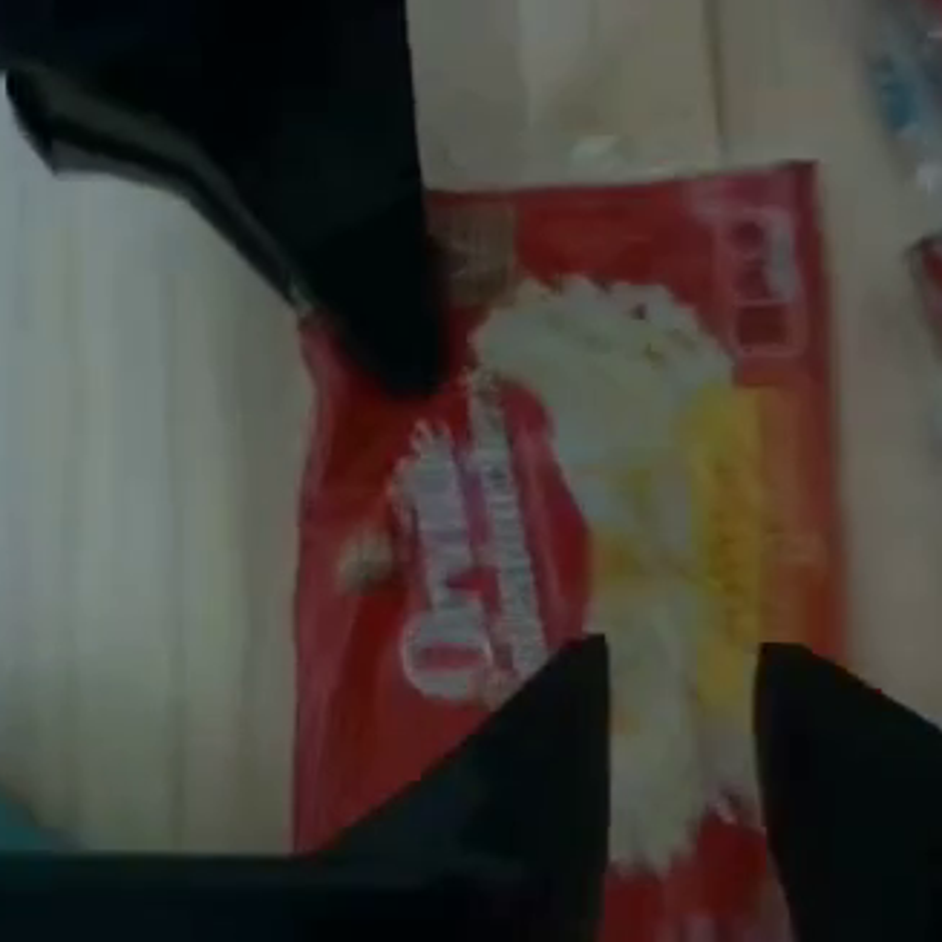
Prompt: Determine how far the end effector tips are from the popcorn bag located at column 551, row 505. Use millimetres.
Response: 64

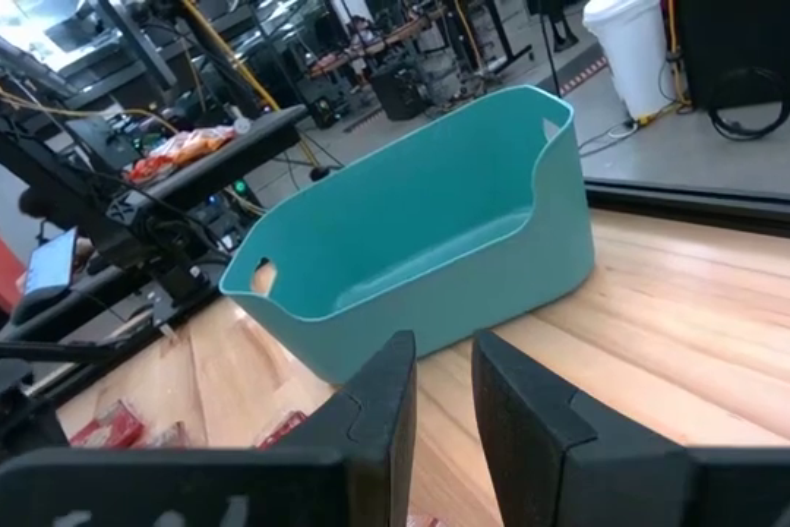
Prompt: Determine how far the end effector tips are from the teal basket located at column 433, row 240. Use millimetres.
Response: 389

